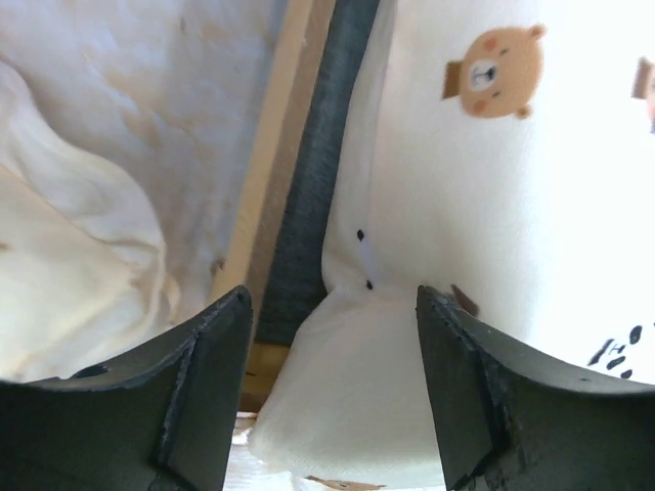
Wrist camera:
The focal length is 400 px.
Prompt: More than 8 inches between the camera and the spot at <297, 466>? Answer yes or no.
Response: No.

Prompt: More than 20 inches between the camera and the spot at <40, 289>? Answer yes or no.
Response: No.

Prompt: More than 1 inch between the camera and the spot at <149, 377>? Answer yes or no.
Response: Yes.

Prompt: More than 5 inches between the camera and the spot at <197, 268>? Answer yes or no.
Response: Yes.

